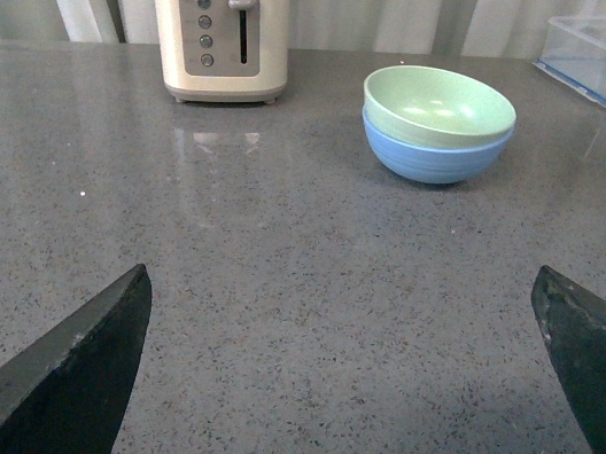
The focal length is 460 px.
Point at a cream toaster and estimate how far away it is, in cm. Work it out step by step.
Location: (223, 13)
Endpoints: (156, 13), (288, 13)
Size in the image = 288 - 156 = 132 px
Physical size ≈ 14.4 cm
Depth = focal length * physical size / size in the image = 460 * 14.4 / 132 = 50.2 cm
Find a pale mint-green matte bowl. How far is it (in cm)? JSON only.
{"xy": [441, 104], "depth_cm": 48.7}
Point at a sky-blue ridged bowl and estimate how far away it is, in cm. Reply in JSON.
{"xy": [433, 162], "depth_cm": 38.8}
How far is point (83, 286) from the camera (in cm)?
30.5
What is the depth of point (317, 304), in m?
0.30
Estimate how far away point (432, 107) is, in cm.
49.0
